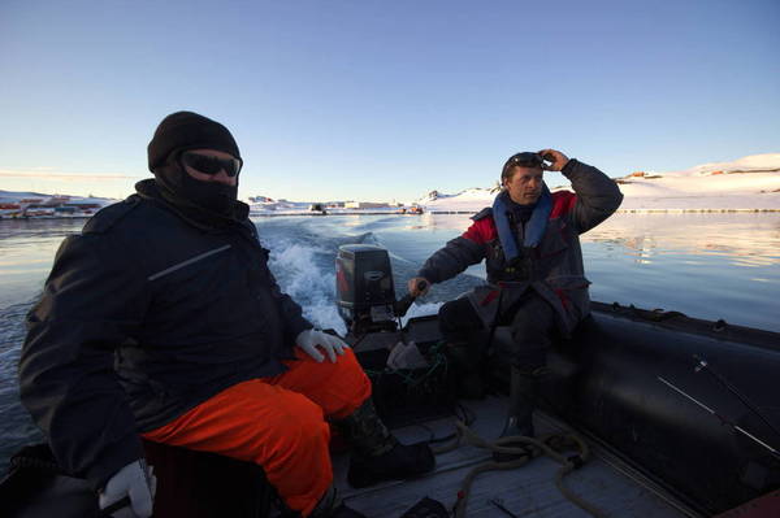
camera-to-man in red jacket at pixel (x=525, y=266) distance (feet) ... 5.2
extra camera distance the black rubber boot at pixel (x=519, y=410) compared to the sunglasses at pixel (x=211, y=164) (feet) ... 1.3
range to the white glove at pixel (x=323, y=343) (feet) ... 4.0
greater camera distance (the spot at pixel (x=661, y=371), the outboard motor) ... outboard motor
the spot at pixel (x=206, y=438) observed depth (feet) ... 3.1
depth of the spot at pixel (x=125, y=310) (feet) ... 2.8
